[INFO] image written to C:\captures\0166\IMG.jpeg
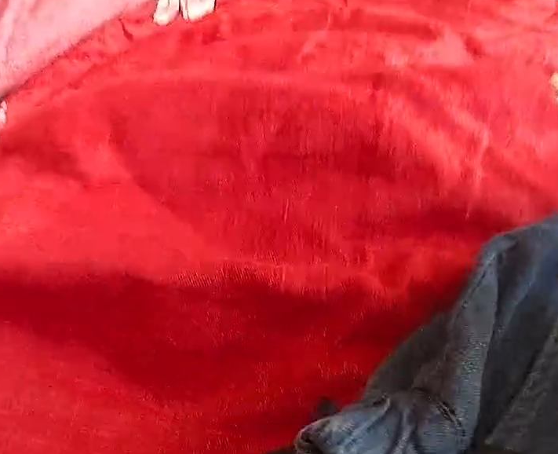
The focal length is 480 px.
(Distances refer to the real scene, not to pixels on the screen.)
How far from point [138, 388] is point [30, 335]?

4.3 centimetres

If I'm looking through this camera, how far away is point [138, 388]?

13.4 centimetres

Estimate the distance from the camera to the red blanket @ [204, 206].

16.6 centimetres

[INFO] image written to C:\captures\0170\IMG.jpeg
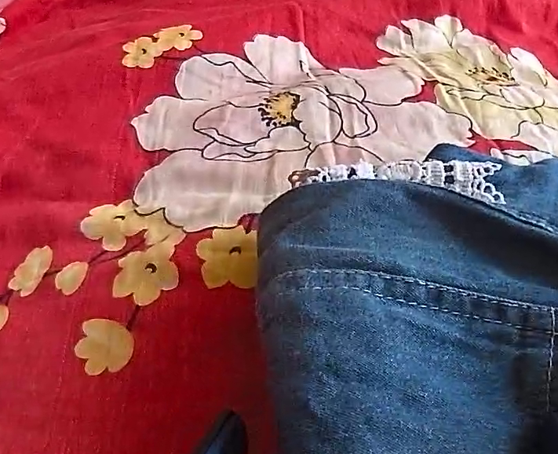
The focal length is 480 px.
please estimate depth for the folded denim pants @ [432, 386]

9.7 centimetres

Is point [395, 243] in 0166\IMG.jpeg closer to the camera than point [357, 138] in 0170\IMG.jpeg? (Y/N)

Y

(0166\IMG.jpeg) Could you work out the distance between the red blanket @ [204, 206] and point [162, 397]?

6.5 centimetres

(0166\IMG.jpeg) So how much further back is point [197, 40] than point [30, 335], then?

14.8 centimetres

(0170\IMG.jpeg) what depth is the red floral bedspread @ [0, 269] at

18.3 centimetres

